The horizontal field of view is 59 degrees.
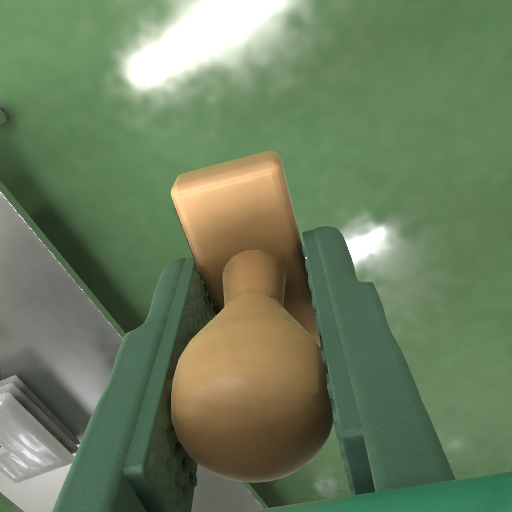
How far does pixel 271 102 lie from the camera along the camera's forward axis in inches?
40.56

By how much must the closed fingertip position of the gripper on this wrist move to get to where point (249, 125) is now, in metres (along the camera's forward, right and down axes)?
(0.909, -0.016, -0.304)

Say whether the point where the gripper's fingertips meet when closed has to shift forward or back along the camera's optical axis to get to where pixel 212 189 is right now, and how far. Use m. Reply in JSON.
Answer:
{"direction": "back", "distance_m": 0.032}

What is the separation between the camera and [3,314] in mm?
1073

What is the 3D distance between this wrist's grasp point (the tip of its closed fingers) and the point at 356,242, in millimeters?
1084

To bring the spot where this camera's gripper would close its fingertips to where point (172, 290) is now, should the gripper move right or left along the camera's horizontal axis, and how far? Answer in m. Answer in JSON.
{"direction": "left", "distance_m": 0.022}

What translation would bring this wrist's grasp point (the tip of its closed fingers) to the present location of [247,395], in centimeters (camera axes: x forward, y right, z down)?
(-7.3, -0.2, 2.3)

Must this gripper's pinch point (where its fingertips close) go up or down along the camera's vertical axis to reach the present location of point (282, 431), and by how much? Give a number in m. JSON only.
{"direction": "down", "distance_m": 0.030}

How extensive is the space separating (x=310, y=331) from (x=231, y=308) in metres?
0.048

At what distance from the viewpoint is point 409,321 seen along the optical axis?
1316mm

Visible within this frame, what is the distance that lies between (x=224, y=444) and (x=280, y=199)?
0.063m

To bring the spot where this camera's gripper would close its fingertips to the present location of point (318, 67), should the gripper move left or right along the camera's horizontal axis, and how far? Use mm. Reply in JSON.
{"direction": "right", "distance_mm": 137}

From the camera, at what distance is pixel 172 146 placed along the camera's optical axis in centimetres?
108.0

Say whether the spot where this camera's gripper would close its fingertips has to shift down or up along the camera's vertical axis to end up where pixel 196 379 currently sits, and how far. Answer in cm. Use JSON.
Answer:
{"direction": "down", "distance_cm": 2.2}

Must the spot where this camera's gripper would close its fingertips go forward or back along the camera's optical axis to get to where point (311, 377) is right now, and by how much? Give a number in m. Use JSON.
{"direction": "back", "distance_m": 0.069}

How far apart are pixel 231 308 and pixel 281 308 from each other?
1.1 centimetres

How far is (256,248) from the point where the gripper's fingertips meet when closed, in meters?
0.024

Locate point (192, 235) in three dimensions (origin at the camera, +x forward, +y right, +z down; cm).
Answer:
(12.1, -1.7, -0.5)

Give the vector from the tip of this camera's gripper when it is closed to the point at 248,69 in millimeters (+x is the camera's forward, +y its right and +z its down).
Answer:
(851, -17, -411)

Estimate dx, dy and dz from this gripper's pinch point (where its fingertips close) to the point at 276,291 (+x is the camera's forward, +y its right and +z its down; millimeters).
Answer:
(-34, 4, 10)
